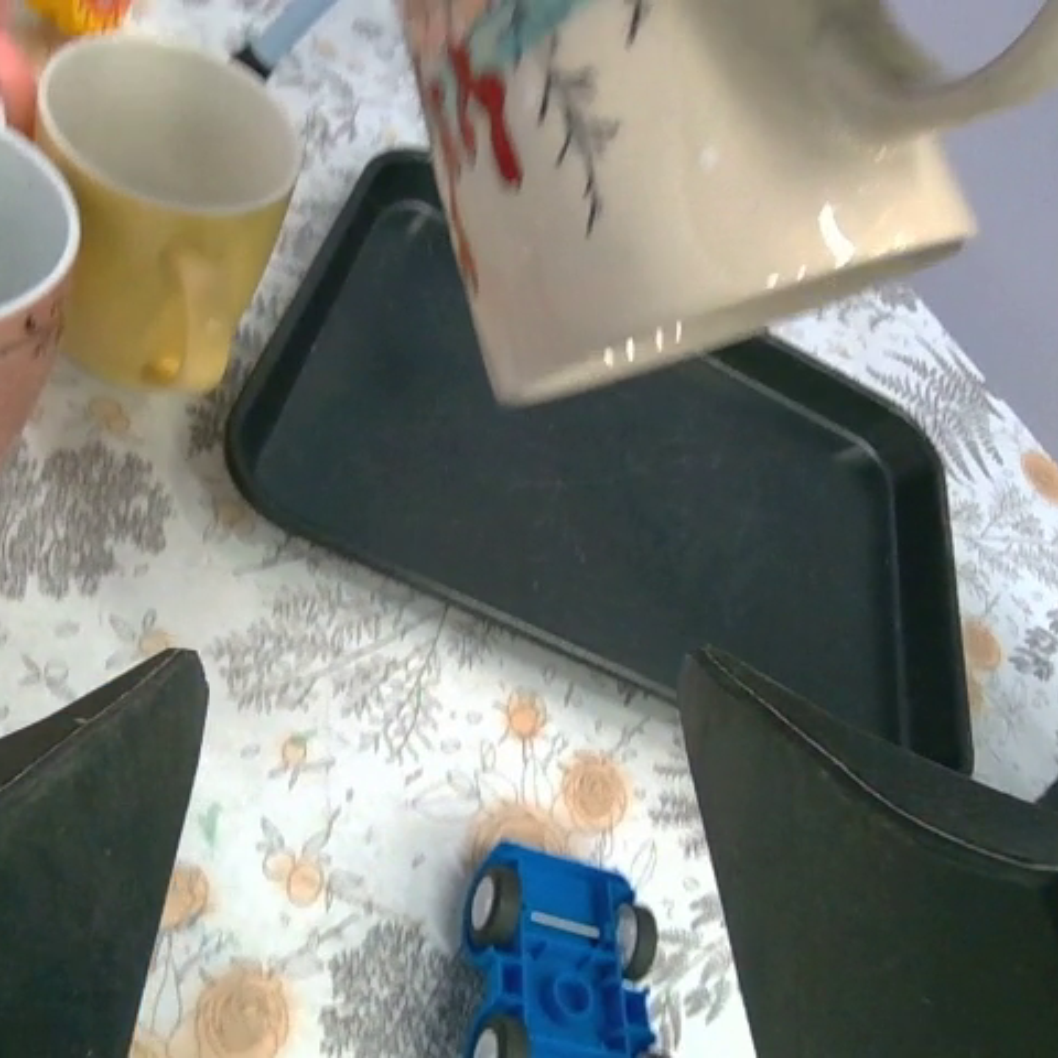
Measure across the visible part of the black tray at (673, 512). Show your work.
Physical size: about 34.4 cm
Edges: (290, 308), (961, 661)
Size in the image = sqrt((961 - 290)^2 + (661 - 308)^2) = 758 px
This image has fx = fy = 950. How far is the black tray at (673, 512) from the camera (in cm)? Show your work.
Distance = focal length * physical size / size in the image = 950 * 34.4 / 758 = 43.1 cm
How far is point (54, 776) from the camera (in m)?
0.093
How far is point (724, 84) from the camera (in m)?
0.137
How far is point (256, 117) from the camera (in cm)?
31.9
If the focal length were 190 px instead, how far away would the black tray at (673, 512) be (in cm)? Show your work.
Distance = focal length * physical size / size in the image = 190 * 34.4 / 758 = 8.6 cm
